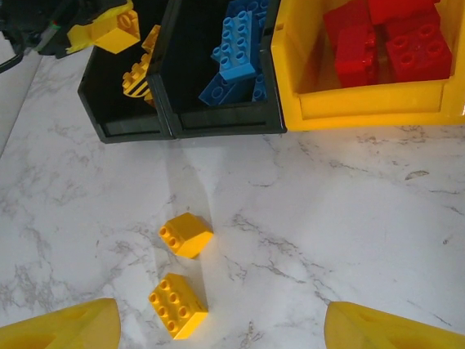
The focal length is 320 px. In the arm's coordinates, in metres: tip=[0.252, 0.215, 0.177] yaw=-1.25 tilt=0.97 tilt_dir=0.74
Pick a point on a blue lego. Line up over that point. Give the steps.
Blue lego: pixel (239, 45)
Going straight down, the gripper lands at: (346, 329)
Error right in the image ≈ -0.044 m
Error up in the image ≈ 0.236 m
Image right, in the arm's axes = (cos(yaw), sin(yaw)) = (cos(-1.25), sin(-1.25)) = (0.315, -0.949)
Image up, in the arm's axes = (-sin(yaw), cos(yaw)) = (0.949, 0.315)
Move = error right × image right + error up × image up = -0.044 × (0.315, -0.949) + 0.236 × (0.949, 0.315) = (0.210, 0.116) m
Target = tip + move = (0.252, 0.215) + (0.210, 0.116) = (0.462, 0.331) m
Length of the move = √(0.210² + 0.116²) = 0.240 m
Lined up already (within 0.02 m)? 0.240 ≥ 0.02, so no
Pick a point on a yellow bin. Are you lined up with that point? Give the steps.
Yellow bin: pixel (314, 100)
Going straight down, the gripper lands at: (346, 329)
Error right in the image ≈ 0.011 m (as if seen from straight overhead; perspective puts the point's pixel left of the landing spot)
Error up in the image ≈ 0.157 m
Image right, in the arm's axes = (cos(yaw), sin(yaw)) = (cos(-1.25), sin(-1.25)) = (0.315, -0.949)
Image up, in the arm's axes = (-sin(yaw), cos(yaw)) = (0.949, 0.315)
Move = error right × image right + error up × image up = 0.011 × (0.315, -0.949) + 0.157 × (0.949, 0.315) = (0.152, 0.039) m
Target = tip + move = (0.252, 0.215) + (0.152, 0.039) = (0.404, 0.254) m
Length of the move = √(0.152² + 0.039²) = 0.157 m
Lined up (within 0.02 m)? 0.157 ≥ 0.02, so no
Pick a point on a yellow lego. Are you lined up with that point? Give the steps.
Yellow lego: pixel (181, 312)
Going straight down, the gripper lands at: (346, 329)
Error right in the image ≈ -0.125 m
Error up in the image ≈ 0.013 m
Image right, in the arm's axes = (cos(yaw), sin(yaw)) = (cos(-1.25), sin(-1.25)) = (0.315, -0.949)
Image up, in the arm's axes = (-sin(yaw), cos(yaw)) = (0.949, 0.315)
Move = error right × image right + error up × image up = -0.125 × (0.315, -0.949) + 0.013 × (0.949, 0.315) = (-0.027, 0.123) m
Target = tip + move = (0.252, 0.215) + (-0.027, 0.123) = (0.225, 0.338) m
Length of the move = √((-0.027)² + 0.123²) = 0.126 m
Lined up (within 0.02 m)? 0.126 ≥ 0.02, so no
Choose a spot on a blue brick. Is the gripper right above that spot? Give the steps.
Blue brick: pixel (219, 92)
Going straight down, the gripper lands at: (346, 329)
Error right in the image ≈ -0.084 m
Error up in the image ≈ 0.222 m
Image right, in the arm's axes = (cos(yaw), sin(yaw)) = (cos(-1.25), sin(-1.25)) = (0.315, -0.949)
Image up, in the arm's axes = (-sin(yaw), cos(yaw)) = (0.949, 0.315)
Move = error right × image right + error up × image up = -0.084 × (0.315, -0.949) + 0.222 × (0.949, 0.315) = (0.184, 0.150) m
Target = tip + move = (0.252, 0.215) + (0.184, 0.150) = (0.436, 0.365) m
Length of the move = √(0.184² + 0.150²) = 0.237 m
Lined up (within 0.02 m)? 0.237 ≥ 0.02, so no
